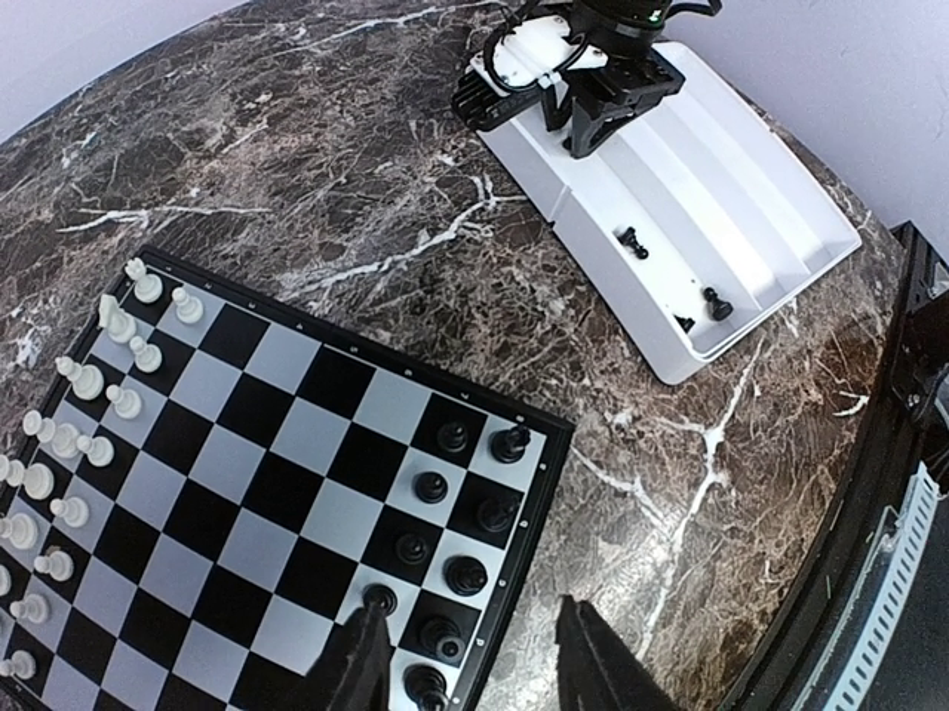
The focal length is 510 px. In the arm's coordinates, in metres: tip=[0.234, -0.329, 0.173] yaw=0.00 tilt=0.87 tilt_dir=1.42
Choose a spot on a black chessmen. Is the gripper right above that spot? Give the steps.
Black chessmen: pixel (466, 576)
Spot straight below the gripper: (420, 600)
Offset right in the picture: about 0.021 m
Offset up in the picture: about 0.011 m
Picture right, in the arm's axes = (cos(yaw), sin(yaw)) = (cos(0.00), sin(0.00)) = (1.000, 0.000)
Picture up, in the arm's axes = (-sin(yaw), cos(yaw)) = (0.000, 1.000)
Move = offset right * picture right + offset up * picture up = 0.021 * (1.000, 0.000) + 0.011 * (0.000, 1.000) = (0.021, 0.011) m
New position = tip + move = (0.234, -0.329) + (0.021, 0.011) = (0.255, -0.318) m
Distance to move = sqrt(0.021^2 + 0.011^2) = 0.024 m
Lined up (within 0.02 m)? 0.024 >= 0.02, so no
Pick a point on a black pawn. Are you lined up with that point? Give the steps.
Black pawn: pixel (509, 443)
Spot straight below the gripper: (420, 600)
Offset right in the picture: about 0.042 m
Offset up in the picture: about 0.075 m
Picture right, in the arm's axes = (cos(yaw), sin(yaw)) = (cos(0.00), sin(0.00)) = (1.000, 0.000)
Picture up, in the arm's axes = (-sin(yaw), cos(yaw)) = (0.000, 1.000)
Move = offset right * picture right + offset up * picture up = 0.042 * (1.000, 0.000) + 0.075 * (0.000, 1.000) = (0.042, 0.075) m
New position = tip + move = (0.234, -0.329) + (0.042, 0.075) = (0.276, -0.254) m
Distance to move = sqrt(0.042^2 + 0.075^2) = 0.086 m
Lined up (within 0.02 m)? 0.086 >= 0.02, so no
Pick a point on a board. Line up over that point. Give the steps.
Board: pixel (252, 502)
Spot straight below the gripper: (420, 600)
Offset right in the picture: about -0.082 m
Offset up in the picture: about 0.042 m
Picture right, in the arm's axes = (cos(yaw), sin(yaw)) = (cos(0.00), sin(0.00)) = (1.000, 0.000)
Picture up, in the arm's axes = (-sin(yaw), cos(yaw)) = (0.000, 1.000)
Move = offset right * picture right + offset up * picture up = -0.082 * (1.000, 0.000) + 0.042 * (0.000, 1.000) = (-0.082, 0.042) m
New position = tip + move = (0.234, -0.329) + (-0.082, 0.042) = (0.152, -0.287) m
Distance to move = sqrt((-0.082)^2 + 0.042^2) = 0.092 m
Lined up to begin with (within 0.02 m)? 0.092 >= 0.02, so no
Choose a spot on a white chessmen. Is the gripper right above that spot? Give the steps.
White chessmen: pixel (150, 288)
Spot straight below the gripper: (420, 600)
Offset right in the picture: about -0.161 m
Offset up in the picture: about 0.155 m
Picture right, in the arm's axes = (cos(yaw), sin(yaw)) = (cos(0.00), sin(0.00)) = (1.000, 0.000)
Picture up, in the arm's axes = (-sin(yaw), cos(yaw)) = (0.000, 1.000)
Move = offset right * picture right + offset up * picture up = -0.161 * (1.000, 0.000) + 0.155 * (0.000, 1.000) = (-0.161, 0.155) m
New position = tip + move = (0.234, -0.329) + (-0.161, 0.155) = (0.073, -0.174) m
Distance to move = sqrt((-0.161)^2 + 0.155^2) = 0.223 m
Lined up (within 0.02 m)? 0.223 >= 0.02, so no
